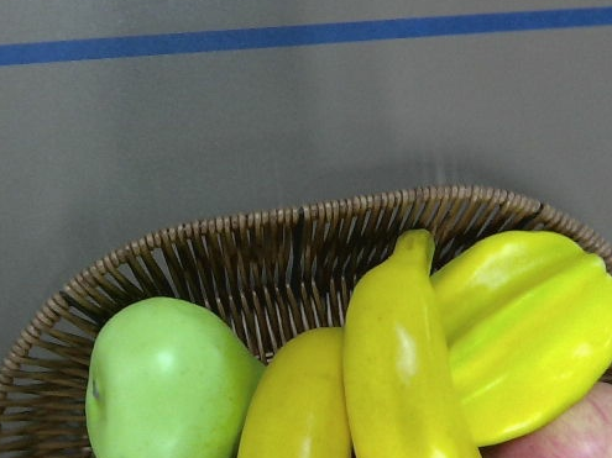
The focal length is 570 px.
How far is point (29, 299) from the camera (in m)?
0.266
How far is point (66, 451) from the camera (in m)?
0.247
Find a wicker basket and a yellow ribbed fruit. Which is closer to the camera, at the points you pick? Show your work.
Wicker basket: pixel (213, 247), depth ≈ 23.9 cm
Yellow ribbed fruit: pixel (535, 333), depth ≈ 19.3 cm
Depths: 19.3 < 23.9
Closer to the camera: yellow ribbed fruit
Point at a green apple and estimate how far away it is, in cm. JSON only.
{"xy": [165, 396], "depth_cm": 19.6}
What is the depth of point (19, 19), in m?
0.267
